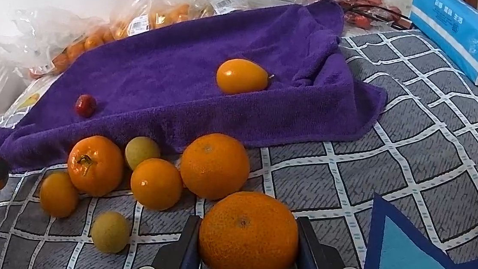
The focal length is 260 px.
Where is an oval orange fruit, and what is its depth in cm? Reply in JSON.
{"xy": [249, 232], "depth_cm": 9.3}
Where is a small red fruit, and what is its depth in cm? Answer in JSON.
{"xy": [85, 107], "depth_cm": 23.5}
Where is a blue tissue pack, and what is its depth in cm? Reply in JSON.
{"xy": [444, 21], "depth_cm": 20.5}
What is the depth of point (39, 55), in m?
0.35
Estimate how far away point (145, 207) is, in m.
0.16
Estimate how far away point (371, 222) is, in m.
0.13
